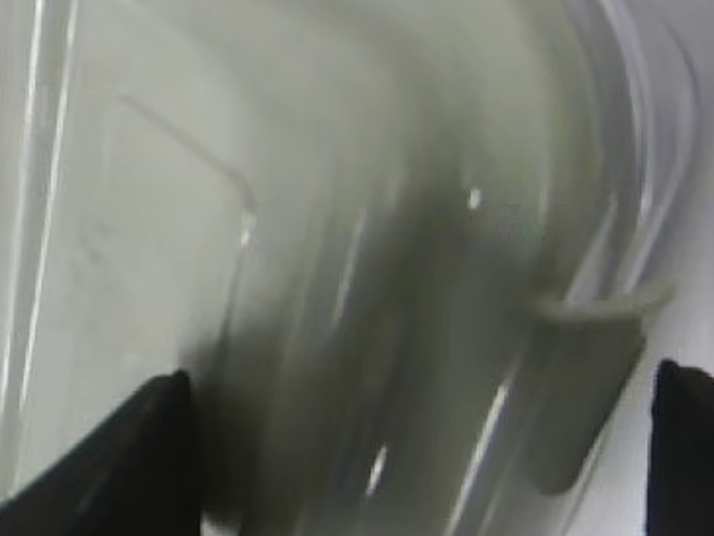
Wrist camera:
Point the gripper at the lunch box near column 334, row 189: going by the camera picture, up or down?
up
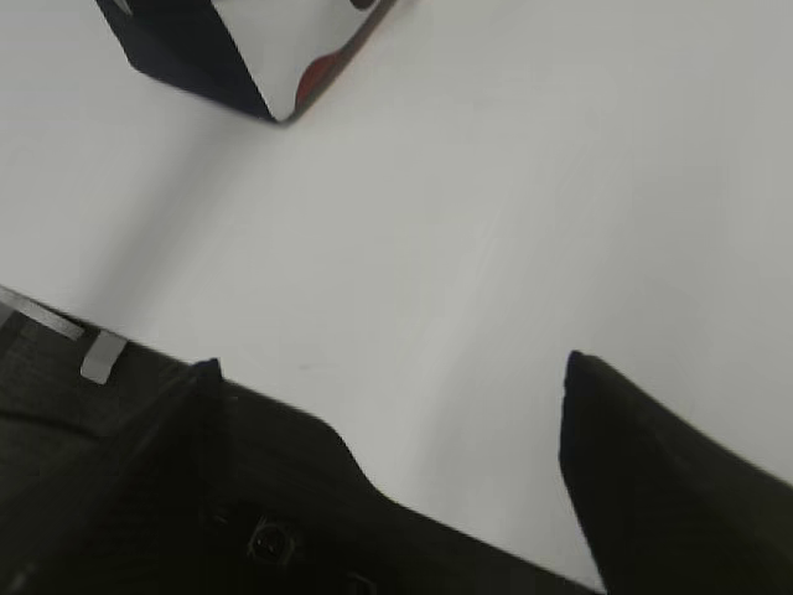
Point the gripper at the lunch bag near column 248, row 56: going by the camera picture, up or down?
up
